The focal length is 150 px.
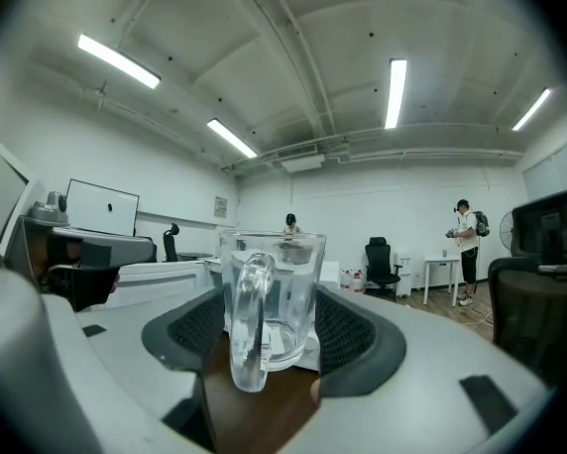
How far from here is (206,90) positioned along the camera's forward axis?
5.678 ft

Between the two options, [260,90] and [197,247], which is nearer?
[260,90]

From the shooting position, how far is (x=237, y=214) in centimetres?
451.7

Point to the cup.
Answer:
[273, 296]

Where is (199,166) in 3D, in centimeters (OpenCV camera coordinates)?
(-208.7, -151.6, 323.3)

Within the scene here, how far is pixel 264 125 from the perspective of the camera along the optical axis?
2763 millimetres

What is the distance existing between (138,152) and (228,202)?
2664 mm

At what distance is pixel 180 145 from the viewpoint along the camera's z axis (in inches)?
105.97

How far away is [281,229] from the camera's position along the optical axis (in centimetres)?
385.2

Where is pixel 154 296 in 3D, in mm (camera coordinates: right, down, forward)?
(-390, 223, 346)

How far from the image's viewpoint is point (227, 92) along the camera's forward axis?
187.1 centimetres

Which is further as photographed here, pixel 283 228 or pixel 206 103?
pixel 283 228

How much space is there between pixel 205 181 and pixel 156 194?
1.34m

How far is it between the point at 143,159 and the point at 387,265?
5149 mm

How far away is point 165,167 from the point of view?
244.3 cm

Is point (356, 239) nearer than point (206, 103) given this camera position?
No

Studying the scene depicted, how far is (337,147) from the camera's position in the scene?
2844 millimetres

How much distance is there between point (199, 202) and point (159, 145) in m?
1.61
